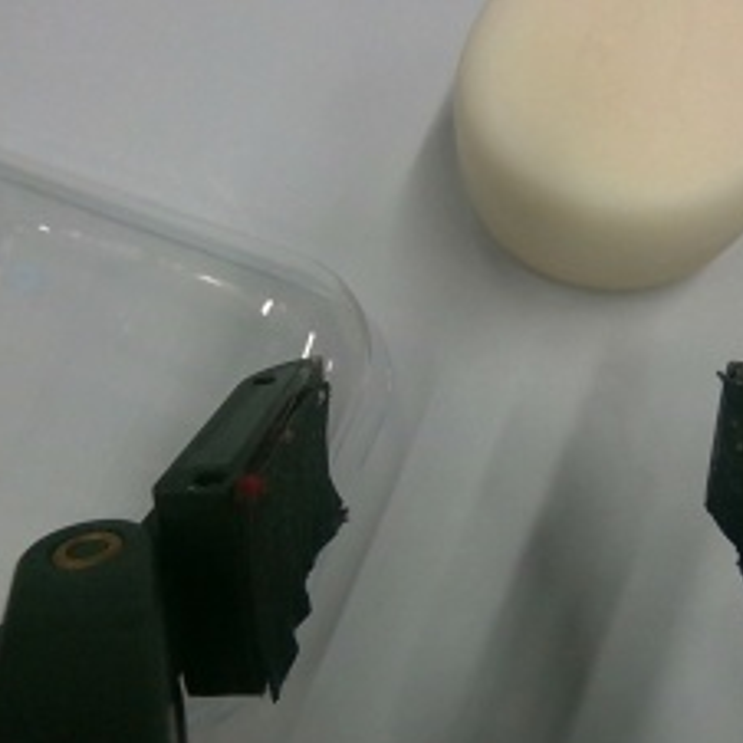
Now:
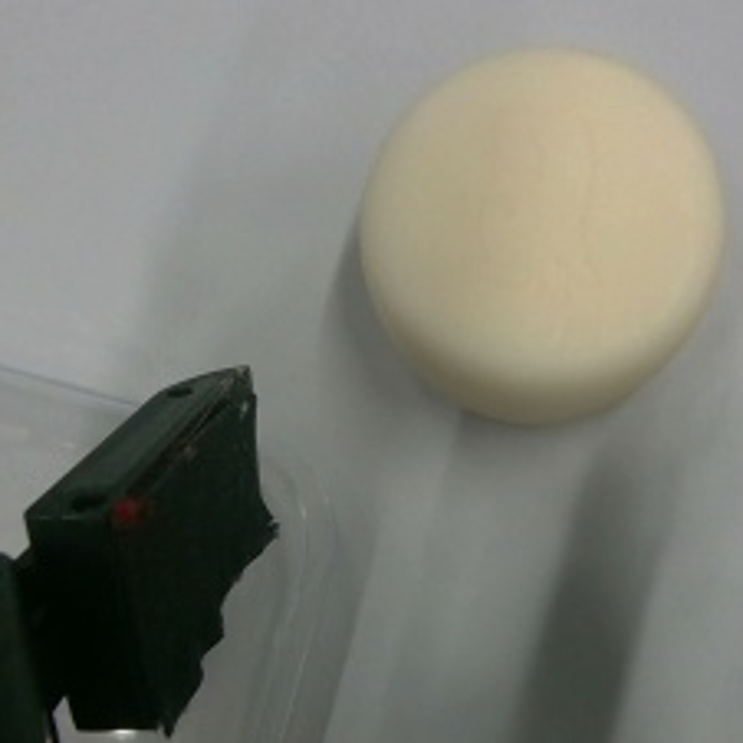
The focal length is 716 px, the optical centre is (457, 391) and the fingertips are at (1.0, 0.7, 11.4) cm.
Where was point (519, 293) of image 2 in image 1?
[607, 127]
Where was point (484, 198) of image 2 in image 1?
[583, 44]
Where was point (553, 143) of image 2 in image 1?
[654, 3]
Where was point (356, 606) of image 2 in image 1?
[402, 466]
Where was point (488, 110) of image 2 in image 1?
out of view
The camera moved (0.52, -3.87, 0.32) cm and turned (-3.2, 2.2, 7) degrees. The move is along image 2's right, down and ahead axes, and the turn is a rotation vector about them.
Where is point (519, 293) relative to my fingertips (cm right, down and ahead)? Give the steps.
Same point in image 1: (607, 127)
Lens distortion: small
Corrected for the turn = (607, 127) rotated by (3.2, -2.2, -7) degrees = (546, 67)
Parallax in y = 67 - 293 = -226 px
Pixels from centre = 67 - 391 = -324 px
Depth = (focal length * move down - pixels from centre * move ahead) / parallax = (716 * (-3.87) - (-324) * 0.32) / (-226) = (-2770.92 - (-103.68)) / (-226) = -2667.24 / (-226) = 11.8 cm
Right of the camera = (x - centre x) * depth / focal length = (519 - 457) * 11.8 / 716 = 1.0 cm
Down from the camera = (y - centre y) * depth / focal length = (293 - 391) * 11.8 / 716 = -1.6 cm
From the fingertips = (right, down, depth) - fingertips = (1.0, -1.6, 11.8) - (1.0, 0.7, 11.4) = (0.0, -2.3, 0.4) cm
Would the fingertips close on that exact spot? no
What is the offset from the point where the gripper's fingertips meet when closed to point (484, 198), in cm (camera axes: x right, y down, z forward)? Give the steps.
Same point in image 1: (583, 44)
Lens distortion: small
Corrected for the turn = (583, 44) rotated by (3.2, -2.2, -7) degrees = (512, -16)
Parallax in y = -16 - 198 = -214 px
Pixels from centre = -16 - 391 = -407 px
Depth = (focal length * move down - pixels from centre * move ahead) / parallax = (716 * (-3.87) - (-407) * 0.32) / (-214) = (-2770.92 - (-130.24)) / (-214) = -2640.68 / (-214) = 12.3 cm
Right of the camera = (x - centre x) * depth / focal length = (484 - 457) * 12.3 / 716 = 0.5 cm
Down from the camera = (y - centre y) * depth / focal length = (198 - 391) * 12.3 / 716 = -3.3 cm
From the fingertips = (right, down, depth) - fingertips = (0.5, -3.3, 12.3) - (1.0, 0.7, 11.4) = (-0.5, -4.0, 0.9) cm
Would the fingertips close on that exact spot? no
